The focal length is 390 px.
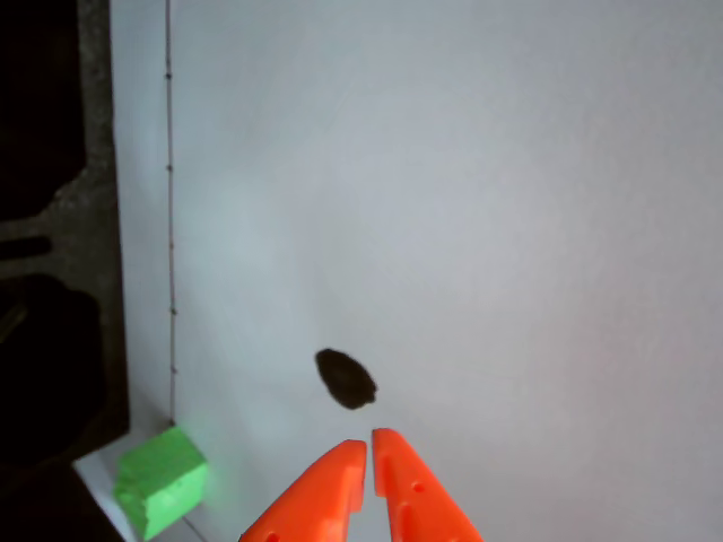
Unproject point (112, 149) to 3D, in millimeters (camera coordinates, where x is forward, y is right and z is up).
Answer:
(183, -115, 59)

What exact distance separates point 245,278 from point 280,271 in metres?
0.020

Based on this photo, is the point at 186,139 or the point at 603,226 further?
the point at 186,139

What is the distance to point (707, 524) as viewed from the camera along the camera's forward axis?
84 millimetres

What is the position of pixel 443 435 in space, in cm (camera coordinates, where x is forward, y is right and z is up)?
(11.8, 2.5, -4.8)

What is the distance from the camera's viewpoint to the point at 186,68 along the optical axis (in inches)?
5.86

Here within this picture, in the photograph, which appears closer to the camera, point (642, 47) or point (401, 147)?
point (642, 47)

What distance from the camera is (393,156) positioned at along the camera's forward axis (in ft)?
0.356

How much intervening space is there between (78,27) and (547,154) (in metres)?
0.194

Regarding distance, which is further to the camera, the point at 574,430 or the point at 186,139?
the point at 186,139

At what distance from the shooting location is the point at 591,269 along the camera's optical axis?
8.6 cm

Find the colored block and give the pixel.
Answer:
(162,481)

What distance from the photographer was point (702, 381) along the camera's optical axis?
0.258 ft

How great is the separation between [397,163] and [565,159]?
4.2cm

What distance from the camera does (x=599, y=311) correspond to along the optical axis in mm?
87

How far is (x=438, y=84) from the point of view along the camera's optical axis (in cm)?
9.7

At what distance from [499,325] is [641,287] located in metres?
0.031

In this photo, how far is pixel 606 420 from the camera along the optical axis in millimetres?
91
